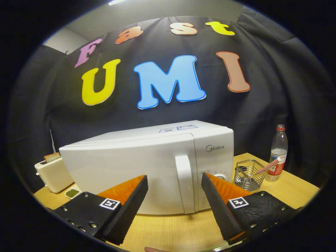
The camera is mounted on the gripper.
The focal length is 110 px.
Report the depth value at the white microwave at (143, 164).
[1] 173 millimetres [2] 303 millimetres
1
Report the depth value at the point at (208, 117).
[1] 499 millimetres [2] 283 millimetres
1
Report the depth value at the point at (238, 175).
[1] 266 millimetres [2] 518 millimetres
1
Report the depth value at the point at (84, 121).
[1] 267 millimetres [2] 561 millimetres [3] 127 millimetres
2
